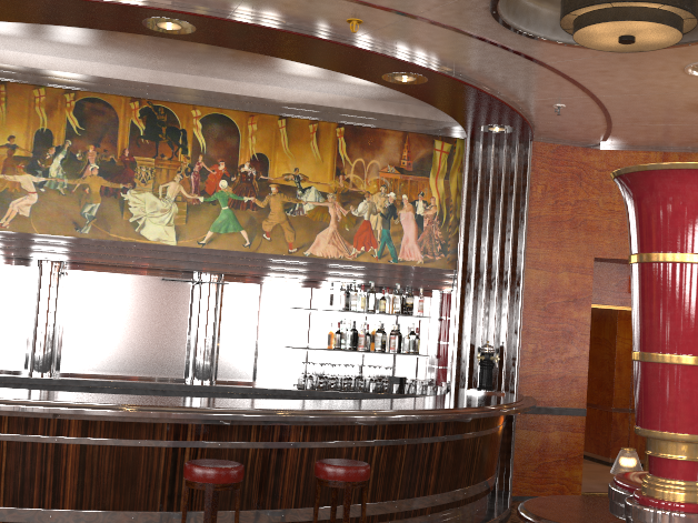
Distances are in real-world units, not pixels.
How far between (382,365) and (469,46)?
3.92 meters

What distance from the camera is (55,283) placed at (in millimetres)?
8847

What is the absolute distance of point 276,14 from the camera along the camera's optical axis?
21.3 ft

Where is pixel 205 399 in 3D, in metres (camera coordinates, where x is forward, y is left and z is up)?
(6.66, 0.97, -0.93)

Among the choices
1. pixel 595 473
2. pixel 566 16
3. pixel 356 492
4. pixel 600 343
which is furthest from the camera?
pixel 600 343

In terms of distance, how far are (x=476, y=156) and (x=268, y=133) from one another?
208 centimetres

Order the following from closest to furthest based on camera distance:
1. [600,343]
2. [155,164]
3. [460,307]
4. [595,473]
[155,164] → [460,307] → [595,473] → [600,343]

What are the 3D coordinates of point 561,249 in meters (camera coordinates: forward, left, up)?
(9.82, -2.13, 0.12)

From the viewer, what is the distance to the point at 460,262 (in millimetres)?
9718

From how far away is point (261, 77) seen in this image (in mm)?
9037

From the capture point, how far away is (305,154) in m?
9.47

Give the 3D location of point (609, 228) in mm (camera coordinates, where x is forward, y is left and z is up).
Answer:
(9892, -2635, 337)

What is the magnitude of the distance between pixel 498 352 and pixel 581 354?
1024mm

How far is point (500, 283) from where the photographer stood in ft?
31.8

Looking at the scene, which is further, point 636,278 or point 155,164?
point 155,164

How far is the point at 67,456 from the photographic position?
19.7 feet

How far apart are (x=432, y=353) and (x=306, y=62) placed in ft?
12.1

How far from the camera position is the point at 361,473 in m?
6.01

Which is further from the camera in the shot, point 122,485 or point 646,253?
point 122,485

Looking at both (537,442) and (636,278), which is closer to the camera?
(636,278)

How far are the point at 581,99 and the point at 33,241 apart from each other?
4895 mm

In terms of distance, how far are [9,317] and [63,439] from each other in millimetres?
3254

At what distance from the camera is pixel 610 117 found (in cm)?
869
